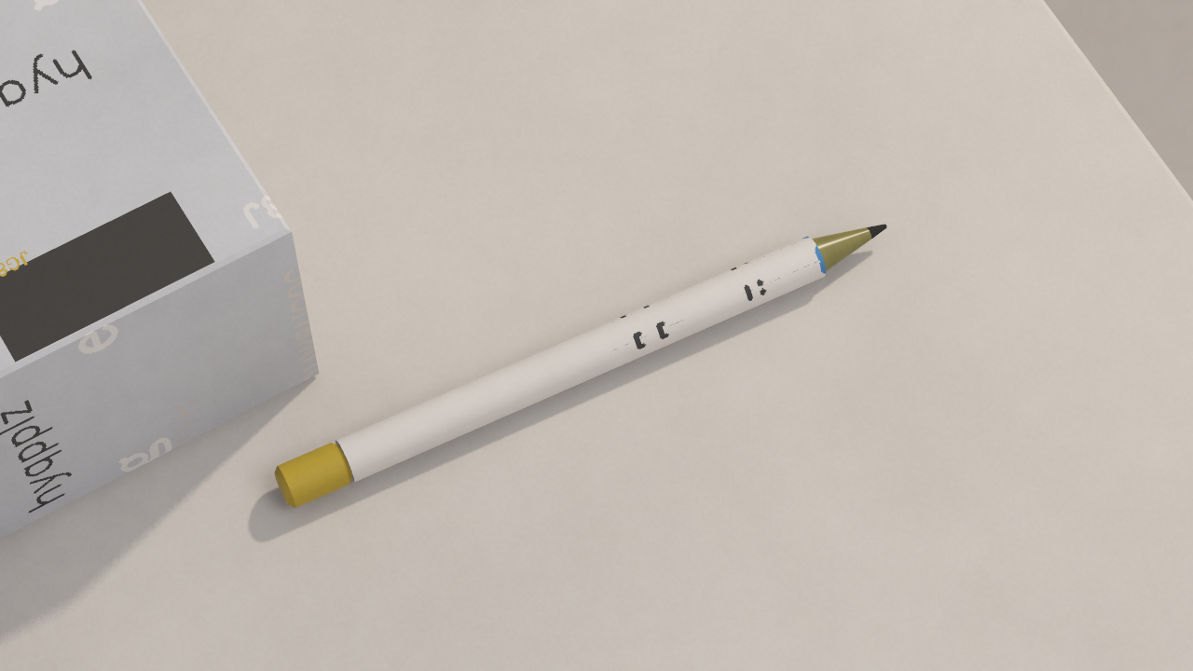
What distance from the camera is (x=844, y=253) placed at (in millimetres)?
530

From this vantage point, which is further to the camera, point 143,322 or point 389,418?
point 389,418

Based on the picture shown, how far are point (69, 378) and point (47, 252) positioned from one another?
23 mm

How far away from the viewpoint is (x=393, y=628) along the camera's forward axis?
49.6 centimetres

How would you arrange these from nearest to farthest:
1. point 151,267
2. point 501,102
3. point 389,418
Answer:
point 151,267
point 389,418
point 501,102

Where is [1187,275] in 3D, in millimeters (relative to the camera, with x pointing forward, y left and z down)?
(534, -118, -12)

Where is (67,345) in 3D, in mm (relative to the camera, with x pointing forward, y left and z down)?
(466, 92, 2)

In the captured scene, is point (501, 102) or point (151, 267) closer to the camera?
point (151, 267)

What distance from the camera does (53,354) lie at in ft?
1.527

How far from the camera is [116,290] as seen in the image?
1.541ft

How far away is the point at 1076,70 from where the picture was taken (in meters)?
0.559

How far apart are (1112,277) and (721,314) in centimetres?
8.0

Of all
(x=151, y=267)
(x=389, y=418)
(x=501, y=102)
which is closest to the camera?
(x=151, y=267)

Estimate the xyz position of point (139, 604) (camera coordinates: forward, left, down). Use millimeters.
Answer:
(499, 86, 50)

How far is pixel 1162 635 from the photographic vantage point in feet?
1.625

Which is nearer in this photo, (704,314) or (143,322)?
(143,322)

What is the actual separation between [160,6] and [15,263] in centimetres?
11.1

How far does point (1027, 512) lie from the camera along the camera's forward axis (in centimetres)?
50.8

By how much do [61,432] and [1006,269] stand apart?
0.189 metres

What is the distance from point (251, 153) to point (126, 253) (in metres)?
0.080

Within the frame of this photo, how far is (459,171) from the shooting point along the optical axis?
547 mm

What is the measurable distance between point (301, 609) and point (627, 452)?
0.228 feet

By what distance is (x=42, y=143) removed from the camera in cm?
48.5
